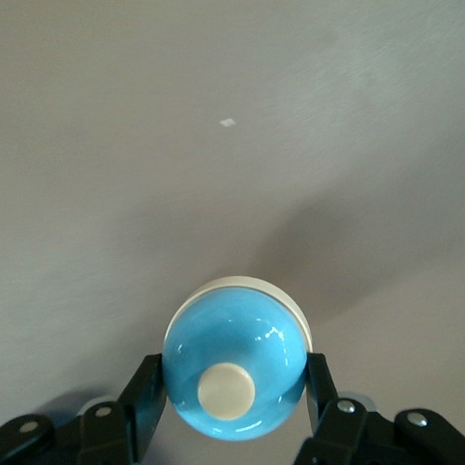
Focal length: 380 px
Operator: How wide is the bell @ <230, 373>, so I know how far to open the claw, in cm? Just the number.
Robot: 5.3
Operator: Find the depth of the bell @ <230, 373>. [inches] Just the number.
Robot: 4.9
